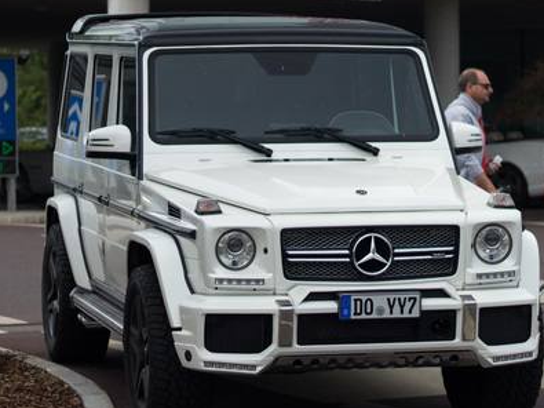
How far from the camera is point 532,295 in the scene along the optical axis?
673cm

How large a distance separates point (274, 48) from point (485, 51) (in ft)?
105

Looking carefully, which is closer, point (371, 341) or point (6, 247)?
point (371, 341)

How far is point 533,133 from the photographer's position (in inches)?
1003

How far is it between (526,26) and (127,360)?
31843 millimetres

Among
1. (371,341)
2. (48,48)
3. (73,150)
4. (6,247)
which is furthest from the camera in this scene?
(48,48)

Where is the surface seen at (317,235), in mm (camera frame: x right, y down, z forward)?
(204, 139, 6484)

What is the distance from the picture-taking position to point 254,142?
7.52 meters

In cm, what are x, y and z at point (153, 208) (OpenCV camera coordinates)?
(-58, 2, 709)

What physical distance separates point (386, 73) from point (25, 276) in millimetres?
7667

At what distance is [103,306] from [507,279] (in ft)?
7.94

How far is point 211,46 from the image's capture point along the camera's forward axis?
25.5 ft

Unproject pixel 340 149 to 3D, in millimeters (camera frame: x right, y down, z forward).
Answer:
(361, -285, 7564)

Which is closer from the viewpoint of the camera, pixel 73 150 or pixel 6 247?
pixel 73 150

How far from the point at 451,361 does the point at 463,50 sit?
3394 cm

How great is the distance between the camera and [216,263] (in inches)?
253

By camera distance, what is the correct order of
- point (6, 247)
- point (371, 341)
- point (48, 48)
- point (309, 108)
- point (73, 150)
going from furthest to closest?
point (48, 48)
point (6, 247)
point (73, 150)
point (309, 108)
point (371, 341)

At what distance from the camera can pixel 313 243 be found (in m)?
6.48

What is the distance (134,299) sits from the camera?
6.99 metres

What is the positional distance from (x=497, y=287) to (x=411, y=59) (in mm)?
1743

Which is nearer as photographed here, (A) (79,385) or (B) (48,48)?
(A) (79,385)

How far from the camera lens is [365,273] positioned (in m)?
6.48

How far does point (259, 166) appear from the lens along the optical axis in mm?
7315
